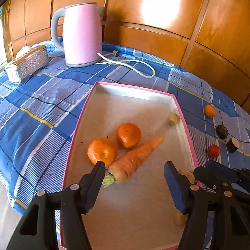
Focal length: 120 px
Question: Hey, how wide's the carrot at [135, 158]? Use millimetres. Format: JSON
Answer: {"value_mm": 26}

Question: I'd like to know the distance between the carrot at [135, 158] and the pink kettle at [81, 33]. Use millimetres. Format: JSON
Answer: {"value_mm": 399}

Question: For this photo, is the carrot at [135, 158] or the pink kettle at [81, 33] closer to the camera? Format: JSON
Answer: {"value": "carrot"}

